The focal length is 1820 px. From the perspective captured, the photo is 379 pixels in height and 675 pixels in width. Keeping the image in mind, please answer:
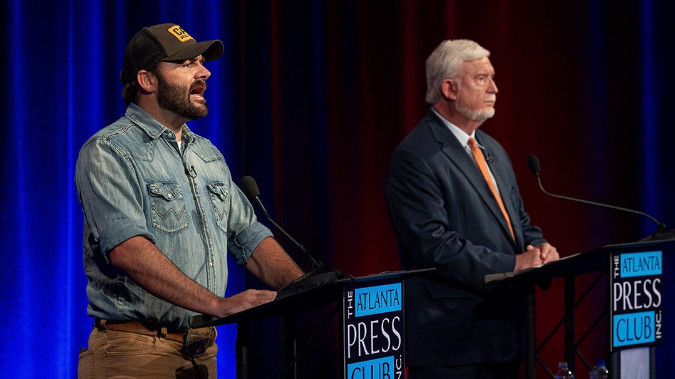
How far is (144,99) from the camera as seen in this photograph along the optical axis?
4889 millimetres

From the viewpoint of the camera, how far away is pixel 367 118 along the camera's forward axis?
8.63m

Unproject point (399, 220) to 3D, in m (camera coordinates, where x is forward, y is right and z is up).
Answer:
(6.09, 0.21, -0.10)

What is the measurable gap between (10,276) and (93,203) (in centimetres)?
264

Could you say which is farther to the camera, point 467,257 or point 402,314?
point 467,257

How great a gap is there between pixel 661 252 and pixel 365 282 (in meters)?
1.68

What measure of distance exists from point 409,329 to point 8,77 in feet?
6.52

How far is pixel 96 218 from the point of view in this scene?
14.4 feet

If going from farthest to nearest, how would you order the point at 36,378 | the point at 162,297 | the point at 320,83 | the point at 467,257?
the point at 320,83 > the point at 36,378 > the point at 467,257 > the point at 162,297

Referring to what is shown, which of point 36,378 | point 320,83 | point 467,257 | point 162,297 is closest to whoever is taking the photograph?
point 162,297

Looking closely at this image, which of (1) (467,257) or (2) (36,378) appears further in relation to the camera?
(2) (36,378)

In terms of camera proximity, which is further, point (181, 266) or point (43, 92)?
point (43, 92)

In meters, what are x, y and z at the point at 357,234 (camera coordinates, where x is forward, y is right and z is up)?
(8.48, 0.09, -0.21)

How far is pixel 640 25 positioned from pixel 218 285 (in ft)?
15.6

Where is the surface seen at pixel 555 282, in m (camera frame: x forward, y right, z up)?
(9.21, 1.10, -0.47)

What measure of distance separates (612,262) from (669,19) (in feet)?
13.0

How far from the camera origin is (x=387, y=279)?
14.5ft

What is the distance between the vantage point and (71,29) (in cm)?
728

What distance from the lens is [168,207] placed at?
15.1ft

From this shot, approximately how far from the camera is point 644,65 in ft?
29.7

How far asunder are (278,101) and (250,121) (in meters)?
0.16

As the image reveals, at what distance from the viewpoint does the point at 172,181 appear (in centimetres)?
466

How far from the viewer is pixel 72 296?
7.16 metres
